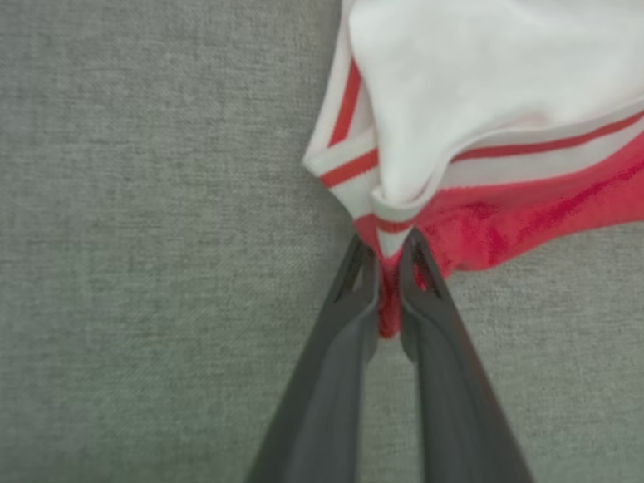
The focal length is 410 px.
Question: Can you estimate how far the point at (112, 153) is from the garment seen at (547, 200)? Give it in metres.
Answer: 0.12 metres

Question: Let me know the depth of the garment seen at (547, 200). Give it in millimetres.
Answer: 109 millimetres

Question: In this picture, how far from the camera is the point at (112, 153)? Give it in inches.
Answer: 4 inches

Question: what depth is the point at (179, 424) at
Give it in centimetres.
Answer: 11 centimetres

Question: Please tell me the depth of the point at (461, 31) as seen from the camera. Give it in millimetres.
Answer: 103 millimetres

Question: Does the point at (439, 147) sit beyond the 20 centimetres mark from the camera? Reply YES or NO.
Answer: NO

